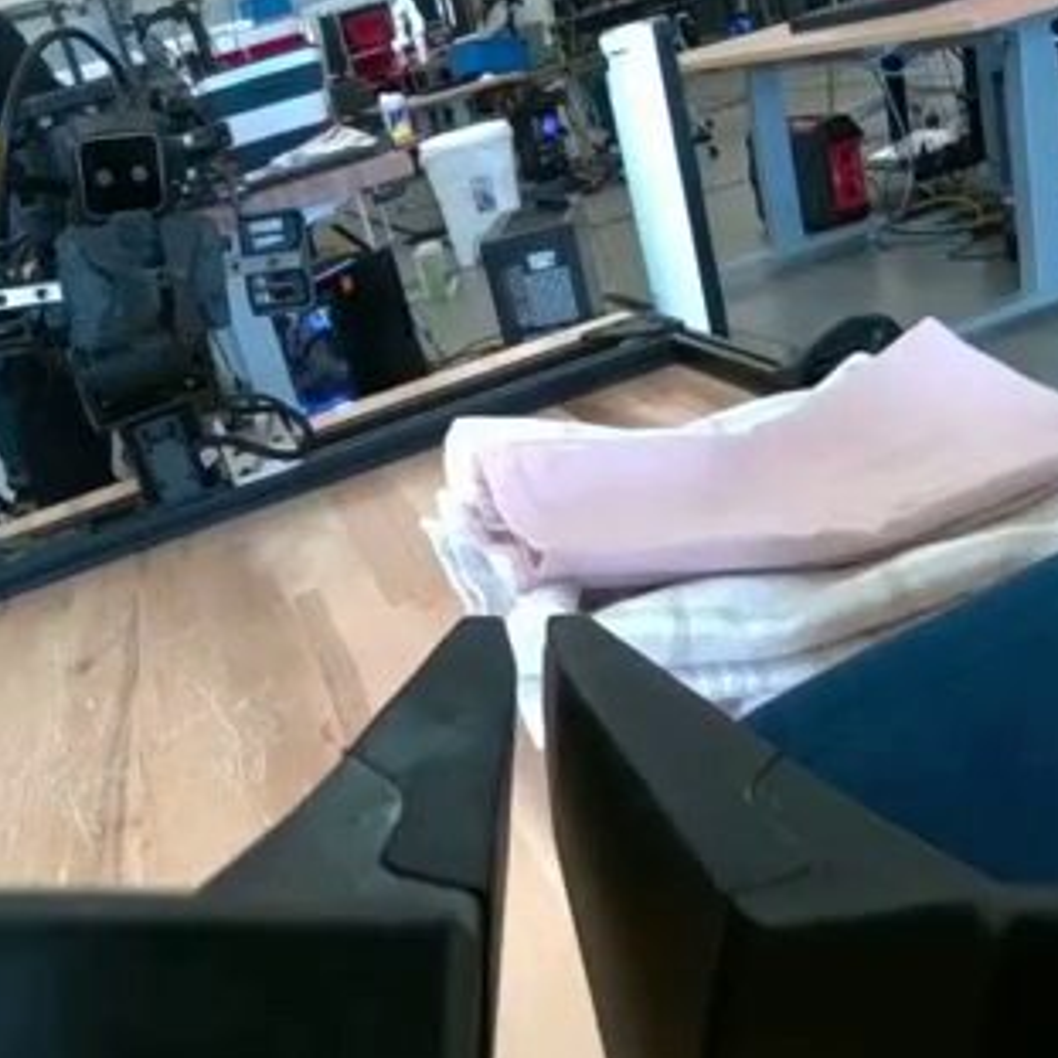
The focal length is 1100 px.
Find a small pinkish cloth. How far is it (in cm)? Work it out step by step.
Pixel: (930, 440)
Edges: (523, 549), (1056, 394)
Span in the image = sqrt((1056 - 523)^2 + (549 - 394)^2) = 555 px
Real span: about 24.0 cm
Distance = focal length * real span / span in the image = 1100 * 24.0 / 555 = 47.6 cm
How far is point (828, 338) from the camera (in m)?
0.674
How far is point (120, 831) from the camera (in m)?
0.422
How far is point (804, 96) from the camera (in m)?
4.089
